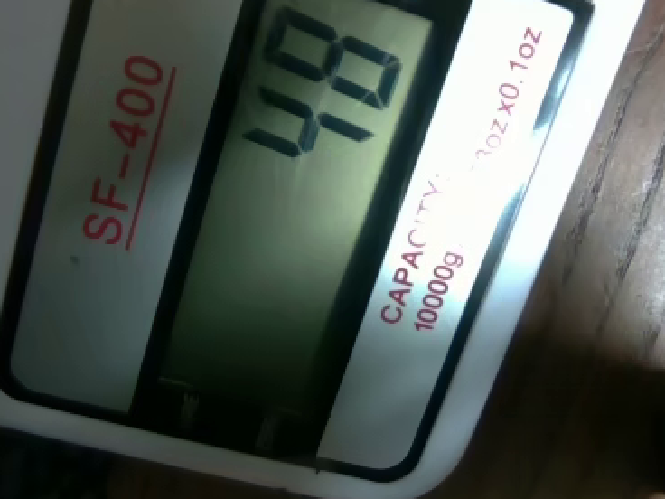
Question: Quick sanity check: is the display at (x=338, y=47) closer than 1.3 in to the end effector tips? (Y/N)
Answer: N

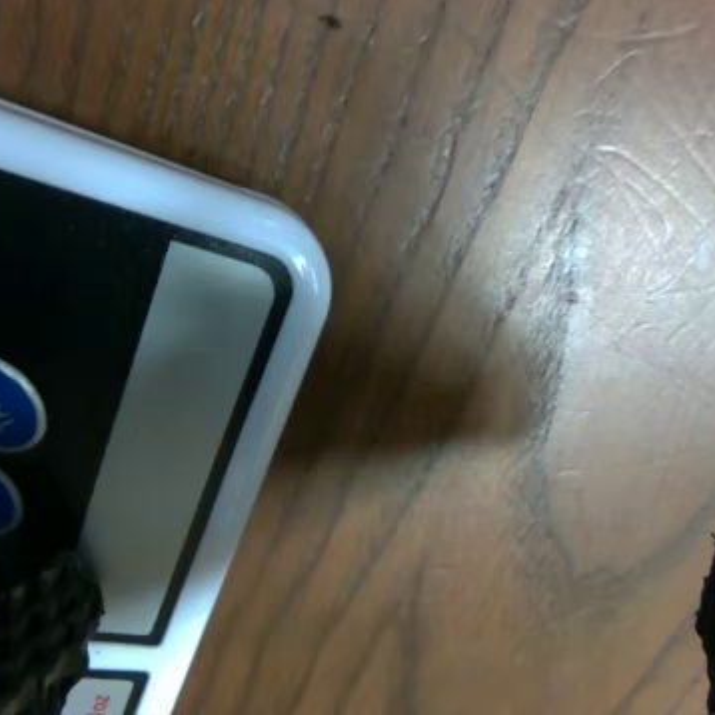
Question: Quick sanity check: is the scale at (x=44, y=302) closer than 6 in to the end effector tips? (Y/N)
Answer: Y

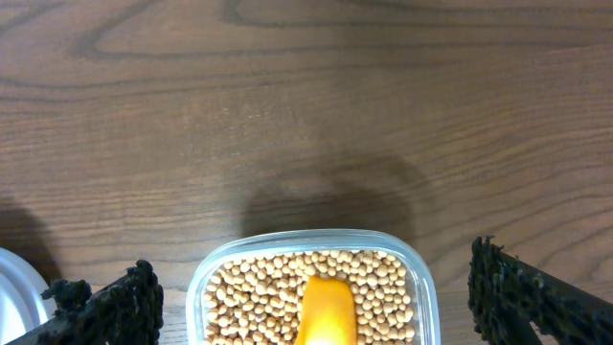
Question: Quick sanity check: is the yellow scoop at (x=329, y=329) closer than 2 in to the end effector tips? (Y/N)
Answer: N

